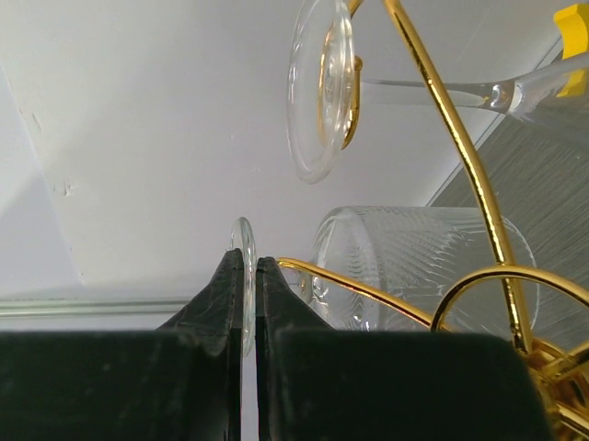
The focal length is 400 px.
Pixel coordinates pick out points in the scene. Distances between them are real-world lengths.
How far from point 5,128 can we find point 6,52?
0.107 m

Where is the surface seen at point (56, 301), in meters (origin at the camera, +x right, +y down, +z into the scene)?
(-0.488, 0.167, 0.771)

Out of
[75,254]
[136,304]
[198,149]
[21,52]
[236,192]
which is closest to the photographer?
[21,52]

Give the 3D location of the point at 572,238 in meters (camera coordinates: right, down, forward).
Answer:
(0.284, 0.018, 0.430)

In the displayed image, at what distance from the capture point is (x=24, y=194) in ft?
1.748

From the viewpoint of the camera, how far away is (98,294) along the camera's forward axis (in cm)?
77.9

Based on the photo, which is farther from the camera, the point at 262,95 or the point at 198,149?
the point at 198,149

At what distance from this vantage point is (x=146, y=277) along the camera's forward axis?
0.755 metres

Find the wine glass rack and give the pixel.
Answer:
[456, 138]

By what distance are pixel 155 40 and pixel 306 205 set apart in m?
0.341

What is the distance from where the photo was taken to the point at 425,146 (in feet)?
1.889

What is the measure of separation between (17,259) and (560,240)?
2.603 feet

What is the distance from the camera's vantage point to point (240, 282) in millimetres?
112

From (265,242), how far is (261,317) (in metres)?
0.631

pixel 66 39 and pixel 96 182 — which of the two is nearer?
pixel 66 39

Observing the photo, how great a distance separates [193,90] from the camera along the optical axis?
0.445 m

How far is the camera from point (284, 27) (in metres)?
0.404

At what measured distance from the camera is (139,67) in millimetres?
413
